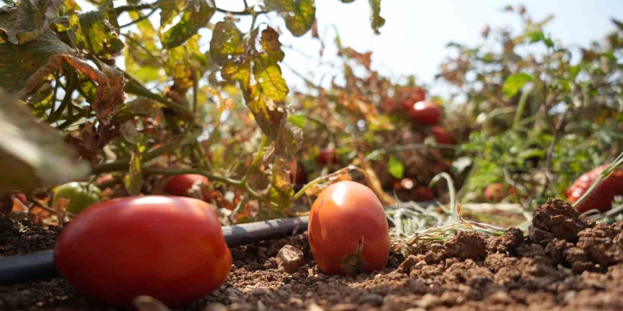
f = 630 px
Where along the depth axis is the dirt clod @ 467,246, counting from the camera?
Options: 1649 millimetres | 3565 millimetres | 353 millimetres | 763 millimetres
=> 353 millimetres
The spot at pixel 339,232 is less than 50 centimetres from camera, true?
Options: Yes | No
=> Yes
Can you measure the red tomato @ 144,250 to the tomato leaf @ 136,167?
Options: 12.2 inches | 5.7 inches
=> 5.7 inches
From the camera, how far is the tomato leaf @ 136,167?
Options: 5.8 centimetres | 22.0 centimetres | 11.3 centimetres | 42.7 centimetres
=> 42.7 centimetres
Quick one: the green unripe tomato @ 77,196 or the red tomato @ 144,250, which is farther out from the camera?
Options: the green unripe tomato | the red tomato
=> the green unripe tomato
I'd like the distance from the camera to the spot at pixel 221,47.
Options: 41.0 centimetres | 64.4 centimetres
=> 41.0 centimetres
